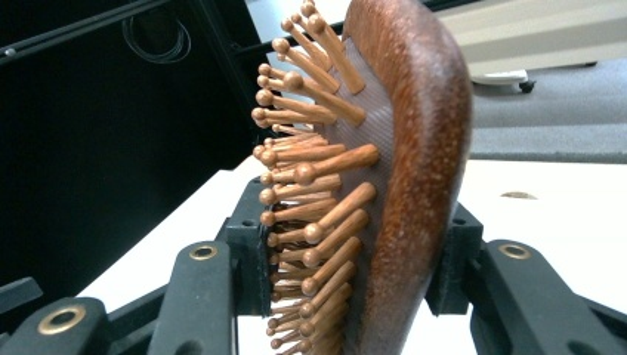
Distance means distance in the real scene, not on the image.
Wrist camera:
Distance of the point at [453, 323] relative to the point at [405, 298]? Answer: 9.9 inches
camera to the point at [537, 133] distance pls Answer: 54.8 inches
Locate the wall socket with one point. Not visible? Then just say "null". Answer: null
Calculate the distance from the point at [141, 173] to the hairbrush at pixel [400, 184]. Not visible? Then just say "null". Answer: 58.2 inches
